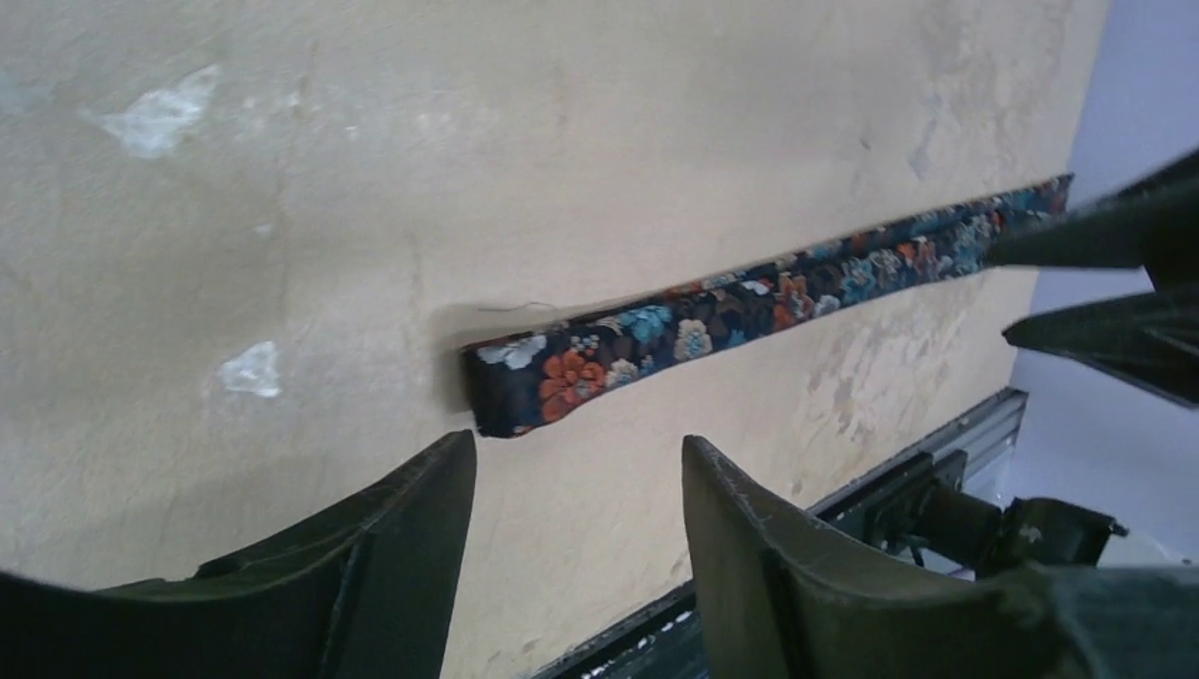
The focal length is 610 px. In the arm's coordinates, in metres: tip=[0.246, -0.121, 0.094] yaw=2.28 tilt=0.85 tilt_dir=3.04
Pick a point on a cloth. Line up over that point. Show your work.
Cloth: pixel (539, 371)
Going straight down, the gripper lands at: (424, 353)
Offset right in the image ≈ 0.031 m
Offset up in the image ≈ -0.007 m
Image right, in the arm's axes = (cos(yaw), sin(yaw)) = (cos(2.28), sin(2.28)) = (-0.651, 0.759)
Image up, in the arm's axes = (-sin(yaw), cos(yaw)) = (-0.759, -0.651)
Move = offset right × image right + offset up × image up = 0.031 × (-0.651, 0.759) + (-0.007) × (-0.759, -0.651) = (-0.015, 0.028) m
Target = tip + move = (0.246, -0.121) + (-0.015, 0.028) = (0.231, -0.093) m
Length of the move = √((-0.015)² + 0.028²) = 0.032 m
Already lined up (within 0.02 m)? 0.032 ≥ 0.02, so no
